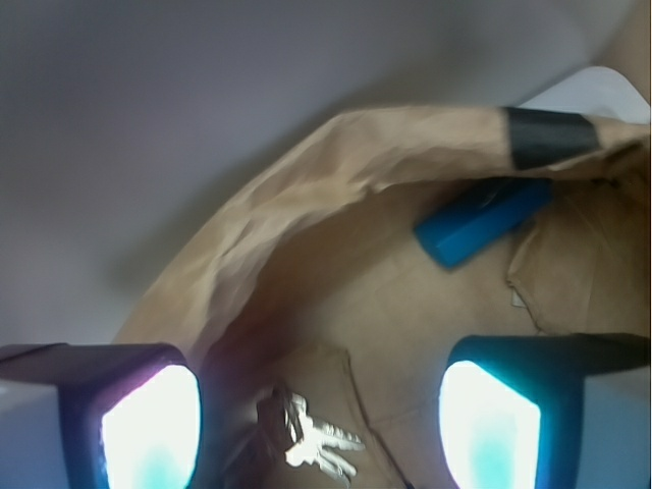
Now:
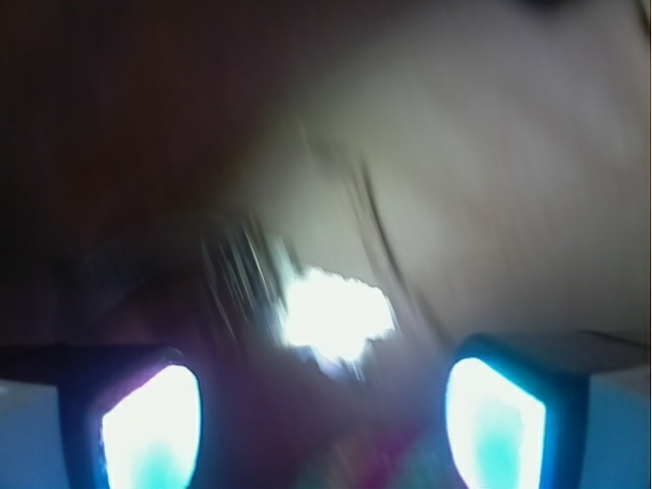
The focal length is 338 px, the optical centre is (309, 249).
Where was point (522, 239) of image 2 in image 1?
[426, 393]
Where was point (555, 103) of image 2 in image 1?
[448, 318]
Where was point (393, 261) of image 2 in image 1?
[359, 400]
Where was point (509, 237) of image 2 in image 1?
[420, 391]
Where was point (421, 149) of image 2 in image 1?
[376, 336]
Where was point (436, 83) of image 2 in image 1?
[386, 297]
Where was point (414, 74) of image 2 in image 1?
[374, 290]
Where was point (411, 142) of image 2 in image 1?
[371, 331]
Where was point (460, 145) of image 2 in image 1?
[397, 336]
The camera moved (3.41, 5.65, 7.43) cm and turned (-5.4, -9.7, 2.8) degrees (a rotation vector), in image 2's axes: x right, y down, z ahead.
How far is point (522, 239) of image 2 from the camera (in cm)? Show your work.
In image 1: (426, 393)
Lens distortion: small
With the camera's turn undone = (426, 393) rotated by (5.4, 9.7, -2.8) degrees = (496, 359)
Parallax in y = 359 − 239 = 120 px
Pixels from centre = 359 − 249 = 110 px
Depth = (focal length × move down − pixels from centre × move ahead) / parallax = (338 × 5.65 − 110 × 7.43) / 120 = (1909.7 − 817.3) / 120 = 1092.4 / 120 = 9.1 cm
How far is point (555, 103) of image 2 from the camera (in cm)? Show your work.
In image 1: (448, 318)
Lens distortion: too large to triangulate
Depth by eye ≈ 8.7 cm
